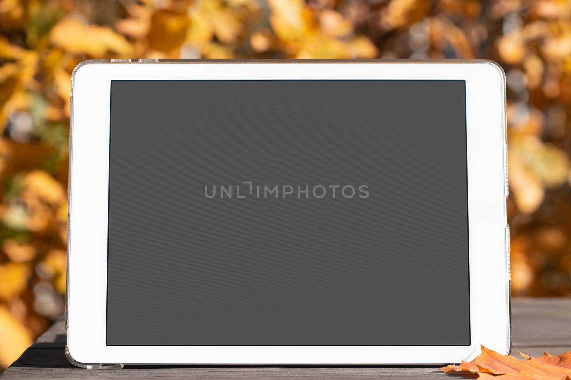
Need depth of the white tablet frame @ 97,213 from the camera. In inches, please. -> 14.9 inches.
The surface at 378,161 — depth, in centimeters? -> 37.8 centimeters.
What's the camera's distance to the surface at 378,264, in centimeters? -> 37.3 centimeters.
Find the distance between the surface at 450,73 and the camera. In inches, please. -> 15.2 inches.
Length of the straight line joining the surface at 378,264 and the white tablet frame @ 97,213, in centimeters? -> 15.8 centimeters.
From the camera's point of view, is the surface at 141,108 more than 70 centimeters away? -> No.
